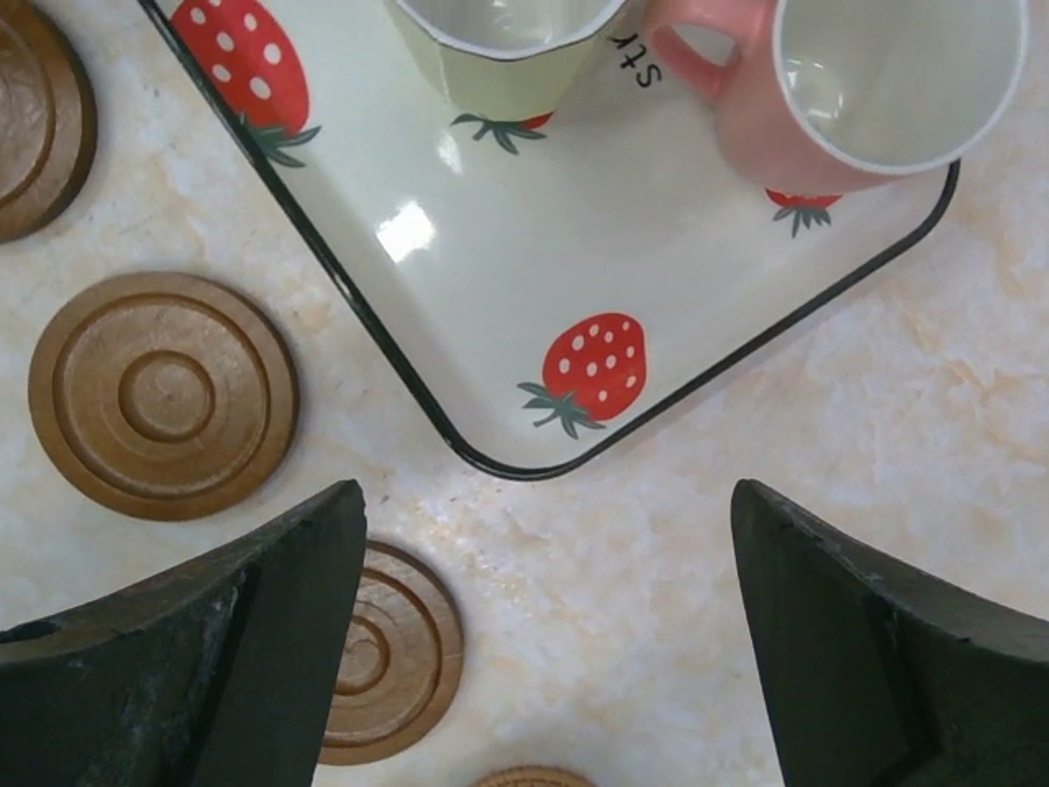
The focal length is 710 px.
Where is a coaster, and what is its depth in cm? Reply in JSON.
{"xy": [164, 377], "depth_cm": 30.8}
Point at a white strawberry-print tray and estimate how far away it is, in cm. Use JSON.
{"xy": [564, 263], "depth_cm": 32.0}
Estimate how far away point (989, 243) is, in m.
0.340
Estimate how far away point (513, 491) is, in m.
0.336
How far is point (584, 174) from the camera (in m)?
0.316
